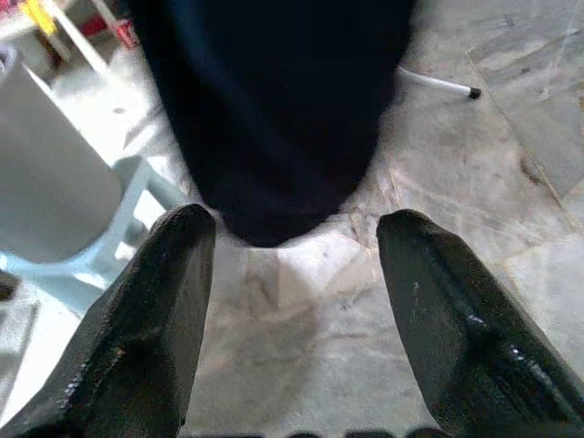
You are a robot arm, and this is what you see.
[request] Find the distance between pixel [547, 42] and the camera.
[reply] 104cm
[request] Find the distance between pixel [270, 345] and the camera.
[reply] 81cm
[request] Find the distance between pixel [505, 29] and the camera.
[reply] 113cm
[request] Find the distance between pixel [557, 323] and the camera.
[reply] 65cm
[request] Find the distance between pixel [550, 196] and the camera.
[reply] 78cm
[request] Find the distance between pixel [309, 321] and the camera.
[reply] 81cm
